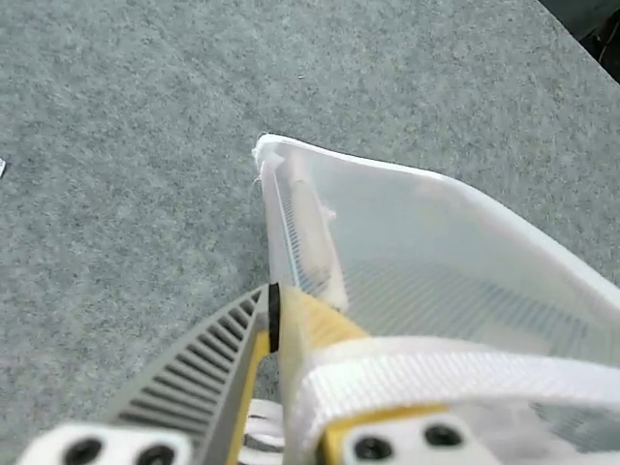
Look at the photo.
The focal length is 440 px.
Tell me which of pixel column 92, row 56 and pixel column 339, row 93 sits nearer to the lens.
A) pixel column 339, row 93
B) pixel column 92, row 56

B) pixel column 92, row 56

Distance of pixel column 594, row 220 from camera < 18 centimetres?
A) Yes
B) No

B) No

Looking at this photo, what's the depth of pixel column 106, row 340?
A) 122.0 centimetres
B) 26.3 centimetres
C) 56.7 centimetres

B) 26.3 centimetres

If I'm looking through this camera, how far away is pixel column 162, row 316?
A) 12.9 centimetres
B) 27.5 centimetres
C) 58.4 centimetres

B) 27.5 centimetres

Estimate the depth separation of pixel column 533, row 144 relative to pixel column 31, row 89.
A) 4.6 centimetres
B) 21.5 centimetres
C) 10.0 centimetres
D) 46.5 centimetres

C) 10.0 centimetres

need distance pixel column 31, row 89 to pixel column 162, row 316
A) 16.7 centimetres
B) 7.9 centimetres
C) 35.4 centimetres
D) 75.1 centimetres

A) 16.7 centimetres

